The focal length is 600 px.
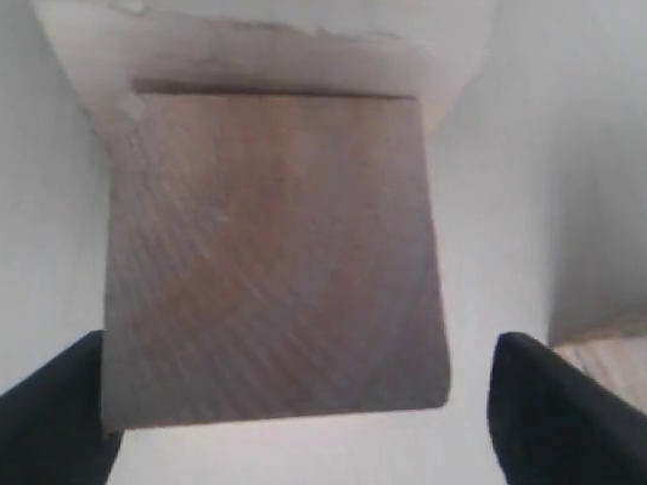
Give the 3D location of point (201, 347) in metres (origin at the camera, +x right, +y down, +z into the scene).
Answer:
(-0.019, 0.016, 0.093)

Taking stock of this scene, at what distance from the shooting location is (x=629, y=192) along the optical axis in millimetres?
199

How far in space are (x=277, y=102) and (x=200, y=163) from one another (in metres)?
0.02

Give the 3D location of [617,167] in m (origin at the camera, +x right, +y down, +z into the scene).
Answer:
(0.097, -0.025, 0.201)

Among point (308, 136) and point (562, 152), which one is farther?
point (562, 152)

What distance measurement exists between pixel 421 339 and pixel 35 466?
0.192ft

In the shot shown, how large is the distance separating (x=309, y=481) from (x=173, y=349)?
9.2 cm

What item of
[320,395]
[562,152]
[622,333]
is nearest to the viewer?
[320,395]

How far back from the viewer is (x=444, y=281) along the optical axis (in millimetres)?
186

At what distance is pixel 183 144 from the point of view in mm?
100

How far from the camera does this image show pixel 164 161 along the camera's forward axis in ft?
0.32

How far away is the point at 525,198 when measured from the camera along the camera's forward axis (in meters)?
0.20

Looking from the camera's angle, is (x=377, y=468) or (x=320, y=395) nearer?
(x=320, y=395)

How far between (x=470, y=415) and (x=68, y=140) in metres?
0.14

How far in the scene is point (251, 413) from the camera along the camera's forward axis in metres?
0.09

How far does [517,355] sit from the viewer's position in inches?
4.28

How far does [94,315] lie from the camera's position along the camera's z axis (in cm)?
17.1

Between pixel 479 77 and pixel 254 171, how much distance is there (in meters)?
0.13

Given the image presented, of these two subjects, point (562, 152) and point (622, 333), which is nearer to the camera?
point (622, 333)

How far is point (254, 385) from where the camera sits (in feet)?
0.30

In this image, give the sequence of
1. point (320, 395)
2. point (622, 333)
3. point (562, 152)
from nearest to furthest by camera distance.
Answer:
point (320, 395) < point (622, 333) < point (562, 152)

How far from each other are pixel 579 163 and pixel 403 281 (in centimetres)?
12.8

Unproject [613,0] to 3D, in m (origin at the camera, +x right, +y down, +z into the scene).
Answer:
(0.104, -0.087, 0.216)
